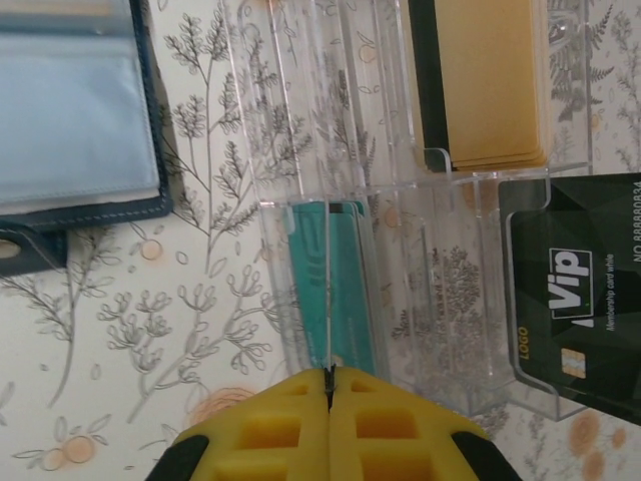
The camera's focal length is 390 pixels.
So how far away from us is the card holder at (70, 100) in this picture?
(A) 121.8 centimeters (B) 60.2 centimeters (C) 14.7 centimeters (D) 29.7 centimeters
C
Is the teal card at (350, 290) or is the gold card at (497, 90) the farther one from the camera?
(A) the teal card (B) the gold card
A
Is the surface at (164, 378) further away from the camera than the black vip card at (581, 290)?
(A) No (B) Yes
B
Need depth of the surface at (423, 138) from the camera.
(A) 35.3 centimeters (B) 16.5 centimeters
B
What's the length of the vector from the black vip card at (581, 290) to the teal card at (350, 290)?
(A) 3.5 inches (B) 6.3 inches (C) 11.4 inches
A
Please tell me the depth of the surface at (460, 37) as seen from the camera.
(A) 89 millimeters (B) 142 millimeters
B
